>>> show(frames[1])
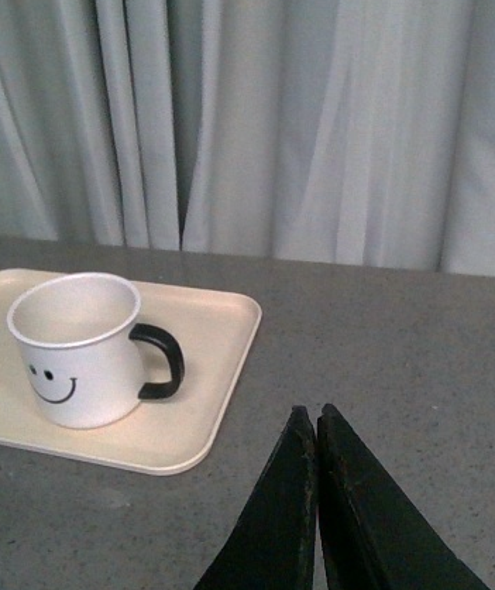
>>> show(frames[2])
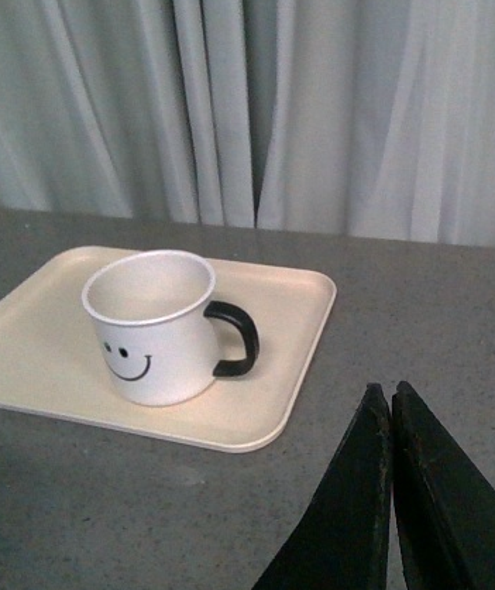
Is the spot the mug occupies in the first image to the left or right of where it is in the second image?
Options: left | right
left
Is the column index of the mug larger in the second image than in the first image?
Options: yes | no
yes
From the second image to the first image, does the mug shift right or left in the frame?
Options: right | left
left
